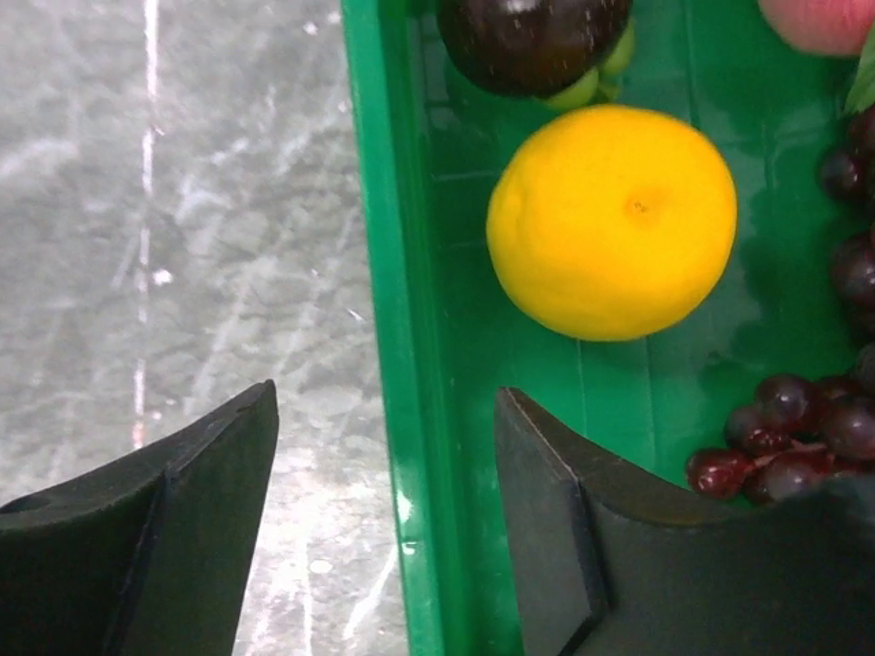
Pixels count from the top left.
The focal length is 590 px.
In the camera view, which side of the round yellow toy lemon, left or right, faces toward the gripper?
left
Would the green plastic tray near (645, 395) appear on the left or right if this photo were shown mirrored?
left
